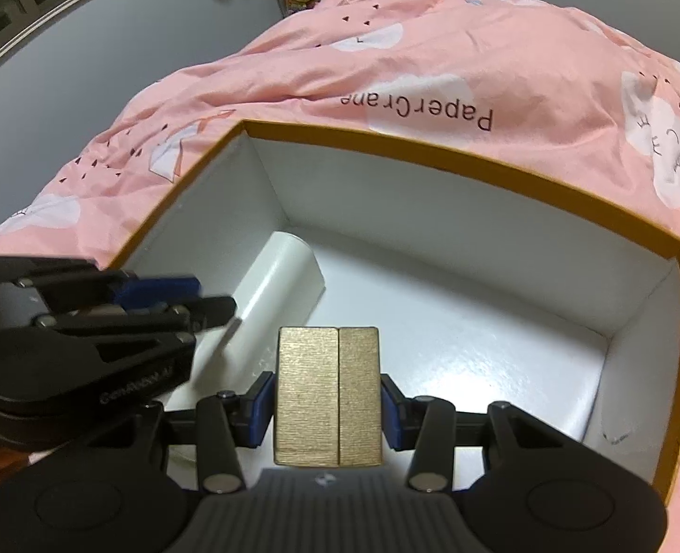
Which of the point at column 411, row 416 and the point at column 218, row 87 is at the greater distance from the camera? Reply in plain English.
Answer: The point at column 218, row 87 is deeper.
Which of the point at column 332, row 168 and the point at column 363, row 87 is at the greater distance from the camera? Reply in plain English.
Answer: The point at column 363, row 87 is deeper.
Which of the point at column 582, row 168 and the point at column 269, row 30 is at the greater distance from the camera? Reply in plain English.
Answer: The point at column 269, row 30 is deeper.
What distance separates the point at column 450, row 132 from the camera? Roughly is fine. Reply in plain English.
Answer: Close to 34 cm.
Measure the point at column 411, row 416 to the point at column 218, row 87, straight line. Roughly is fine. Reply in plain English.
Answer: About 46 cm.
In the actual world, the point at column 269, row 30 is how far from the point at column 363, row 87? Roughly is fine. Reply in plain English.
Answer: Approximately 32 cm.
